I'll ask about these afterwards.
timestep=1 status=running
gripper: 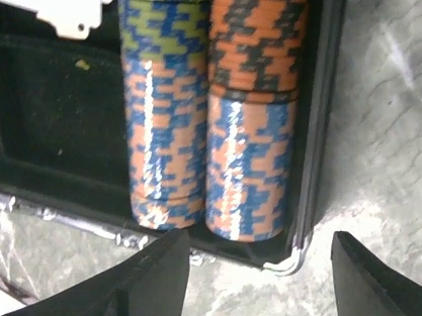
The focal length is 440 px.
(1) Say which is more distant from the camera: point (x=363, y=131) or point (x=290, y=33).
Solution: Point (x=363, y=131)
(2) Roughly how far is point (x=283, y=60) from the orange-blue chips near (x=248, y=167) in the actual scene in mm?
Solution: Approximately 48 mm
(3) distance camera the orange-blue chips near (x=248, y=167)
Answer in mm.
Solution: Approximately 191 mm
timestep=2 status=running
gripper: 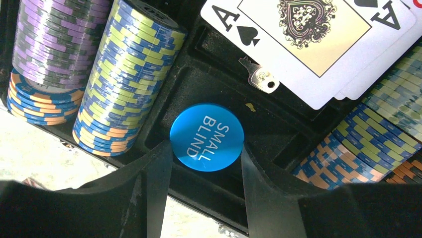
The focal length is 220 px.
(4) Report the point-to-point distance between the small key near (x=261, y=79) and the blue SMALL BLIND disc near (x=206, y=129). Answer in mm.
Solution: Approximately 49 mm
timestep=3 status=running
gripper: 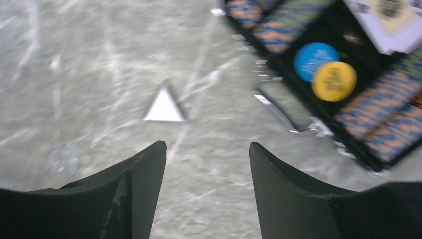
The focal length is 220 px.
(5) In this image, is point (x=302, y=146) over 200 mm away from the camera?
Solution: Yep
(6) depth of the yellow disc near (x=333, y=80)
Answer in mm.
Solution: Approximately 270 mm
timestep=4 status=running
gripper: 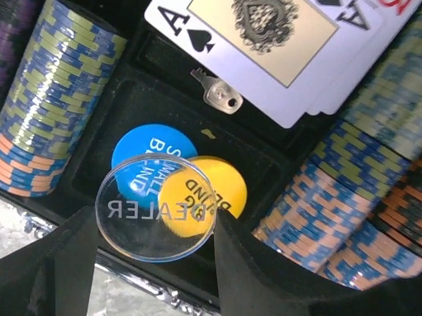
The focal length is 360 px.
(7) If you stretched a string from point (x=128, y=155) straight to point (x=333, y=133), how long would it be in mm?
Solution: Approximately 105 mm
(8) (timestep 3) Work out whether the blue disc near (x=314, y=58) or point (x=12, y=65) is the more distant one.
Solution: Point (x=12, y=65)
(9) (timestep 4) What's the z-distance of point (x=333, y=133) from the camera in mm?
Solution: Approximately 179 mm
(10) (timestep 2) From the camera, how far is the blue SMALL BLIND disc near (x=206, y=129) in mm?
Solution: Approximately 137 mm
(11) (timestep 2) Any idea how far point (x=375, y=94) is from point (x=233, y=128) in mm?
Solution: Approximately 81 mm
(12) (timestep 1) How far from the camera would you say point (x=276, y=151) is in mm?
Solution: Approximately 189 mm
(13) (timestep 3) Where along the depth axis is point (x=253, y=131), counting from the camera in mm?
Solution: Approximately 307 mm
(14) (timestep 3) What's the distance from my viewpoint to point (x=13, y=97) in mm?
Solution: Approximately 327 mm
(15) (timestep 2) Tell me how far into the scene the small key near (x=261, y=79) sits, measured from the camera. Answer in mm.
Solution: Approximately 143 mm
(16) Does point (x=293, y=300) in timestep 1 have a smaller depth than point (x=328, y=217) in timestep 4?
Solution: Nope
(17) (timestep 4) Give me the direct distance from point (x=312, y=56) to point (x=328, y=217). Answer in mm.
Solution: Approximately 75 mm
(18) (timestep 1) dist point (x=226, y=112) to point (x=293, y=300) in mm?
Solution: Approximately 140 mm
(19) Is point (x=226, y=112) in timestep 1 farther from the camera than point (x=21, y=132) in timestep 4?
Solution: Yep
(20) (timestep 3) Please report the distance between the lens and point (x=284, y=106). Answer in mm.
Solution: Approximately 297 mm
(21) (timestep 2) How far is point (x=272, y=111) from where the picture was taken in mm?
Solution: Approximately 141 mm
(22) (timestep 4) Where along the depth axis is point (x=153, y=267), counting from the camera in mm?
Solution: Approximately 187 mm
